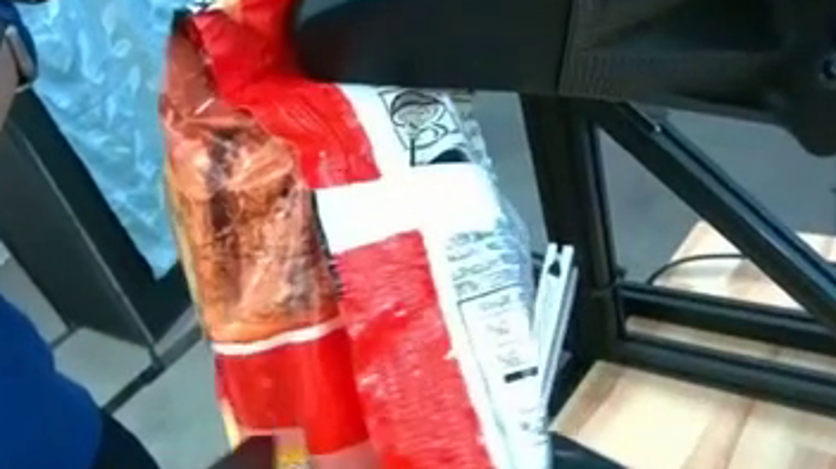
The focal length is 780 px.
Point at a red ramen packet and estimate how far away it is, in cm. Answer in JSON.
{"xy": [351, 241], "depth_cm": 9.1}
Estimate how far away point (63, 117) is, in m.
2.078
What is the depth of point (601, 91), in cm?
10.7
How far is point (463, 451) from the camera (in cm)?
9.1
